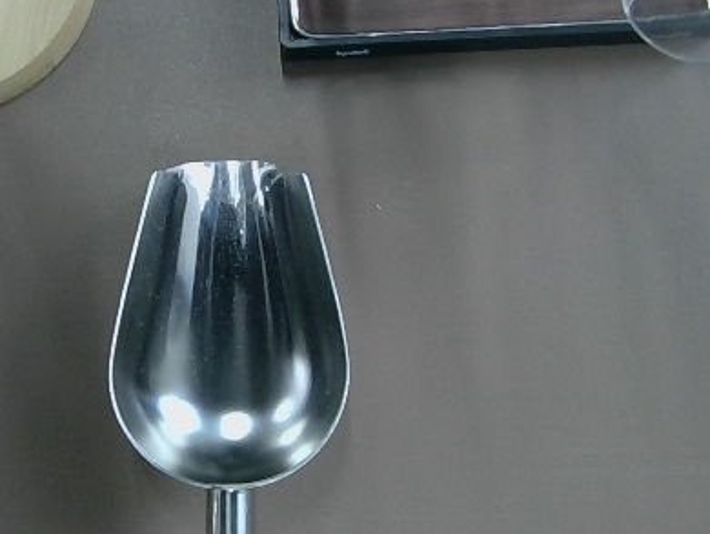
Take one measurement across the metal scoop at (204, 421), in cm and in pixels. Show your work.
True size: about 8.7 cm
Edge pixels: (119, 421), (337, 421)
Size in pixels = 337 - 119 = 218 px
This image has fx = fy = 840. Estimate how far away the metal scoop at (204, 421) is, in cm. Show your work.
Depth = focal length * true size / size in pixels = 840 * 8.7 / 218 = 33.5 cm
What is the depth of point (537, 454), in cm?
37.3
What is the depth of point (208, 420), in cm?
35.4
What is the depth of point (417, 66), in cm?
40.2
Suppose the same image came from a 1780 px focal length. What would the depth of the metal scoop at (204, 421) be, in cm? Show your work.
Depth = focal length * true size / size in pixels = 1780 * 8.7 / 218 = 71.0 cm
